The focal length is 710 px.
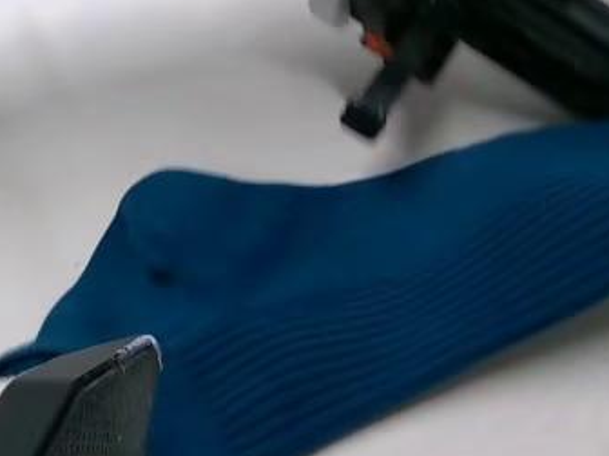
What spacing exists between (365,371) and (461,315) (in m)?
0.027

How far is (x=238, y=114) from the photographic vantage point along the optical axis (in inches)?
9.65

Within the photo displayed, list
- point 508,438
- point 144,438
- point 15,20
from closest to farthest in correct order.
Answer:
point 144,438 < point 508,438 < point 15,20

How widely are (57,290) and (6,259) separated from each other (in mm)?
25

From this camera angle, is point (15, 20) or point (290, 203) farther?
point (15, 20)

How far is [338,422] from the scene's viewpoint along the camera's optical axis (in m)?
0.157

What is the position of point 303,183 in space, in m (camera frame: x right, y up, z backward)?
(0.000, 0.013, -0.217)

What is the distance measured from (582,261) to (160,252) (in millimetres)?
109

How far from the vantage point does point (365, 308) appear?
6.87 inches

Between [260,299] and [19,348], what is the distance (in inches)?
2.52

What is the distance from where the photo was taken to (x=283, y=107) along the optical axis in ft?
0.802

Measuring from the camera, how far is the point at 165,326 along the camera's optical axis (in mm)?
180

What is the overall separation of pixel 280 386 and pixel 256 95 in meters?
0.122

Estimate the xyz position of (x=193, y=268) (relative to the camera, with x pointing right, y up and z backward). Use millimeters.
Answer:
(-30, -11, -192)

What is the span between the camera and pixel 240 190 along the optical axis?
0.689 ft

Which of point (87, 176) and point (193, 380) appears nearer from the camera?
point (193, 380)

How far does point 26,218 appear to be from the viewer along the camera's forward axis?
227 mm

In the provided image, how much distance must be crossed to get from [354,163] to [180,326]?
7.6 cm

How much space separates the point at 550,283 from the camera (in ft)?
0.526

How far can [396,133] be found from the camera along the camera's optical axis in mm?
227

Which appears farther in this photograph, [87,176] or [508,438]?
[87,176]

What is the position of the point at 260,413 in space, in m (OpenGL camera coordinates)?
(-0.010, -0.042, -0.159)

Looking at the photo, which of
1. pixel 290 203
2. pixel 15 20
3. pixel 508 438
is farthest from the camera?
pixel 15 20
